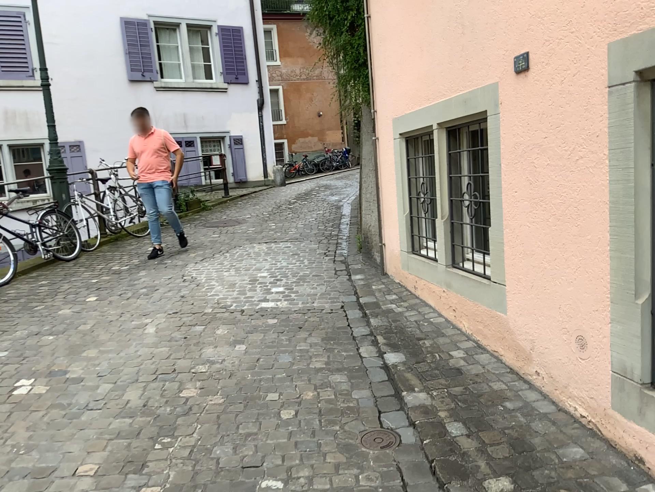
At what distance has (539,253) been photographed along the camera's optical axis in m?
2.49

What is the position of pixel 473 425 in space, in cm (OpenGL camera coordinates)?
(67, -79, -241)

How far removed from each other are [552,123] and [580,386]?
112 cm

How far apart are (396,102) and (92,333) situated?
2.78 m

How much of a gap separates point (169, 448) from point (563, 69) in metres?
2.34

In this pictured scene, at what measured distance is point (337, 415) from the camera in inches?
105

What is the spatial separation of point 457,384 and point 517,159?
116 centimetres

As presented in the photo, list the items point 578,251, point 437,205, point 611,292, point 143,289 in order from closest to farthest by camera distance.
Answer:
point 611,292
point 578,251
point 437,205
point 143,289

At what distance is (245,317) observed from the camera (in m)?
4.03

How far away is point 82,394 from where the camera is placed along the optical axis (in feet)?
9.75

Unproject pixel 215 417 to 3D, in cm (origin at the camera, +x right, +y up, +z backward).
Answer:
(-53, -85, -269)

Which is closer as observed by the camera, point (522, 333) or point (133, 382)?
point (522, 333)

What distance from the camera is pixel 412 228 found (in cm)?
422

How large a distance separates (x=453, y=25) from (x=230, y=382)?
2.36 metres

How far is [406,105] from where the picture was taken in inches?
152

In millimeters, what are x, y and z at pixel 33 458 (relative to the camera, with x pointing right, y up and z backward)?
(-1273, -936, -2396)

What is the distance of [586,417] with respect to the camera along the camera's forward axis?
2.32 m

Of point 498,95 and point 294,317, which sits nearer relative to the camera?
point 498,95

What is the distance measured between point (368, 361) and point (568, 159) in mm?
1591

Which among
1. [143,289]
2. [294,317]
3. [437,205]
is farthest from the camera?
[143,289]

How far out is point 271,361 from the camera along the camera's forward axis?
10.8 ft

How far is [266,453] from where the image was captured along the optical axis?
2379mm

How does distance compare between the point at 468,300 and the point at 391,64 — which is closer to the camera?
the point at 468,300
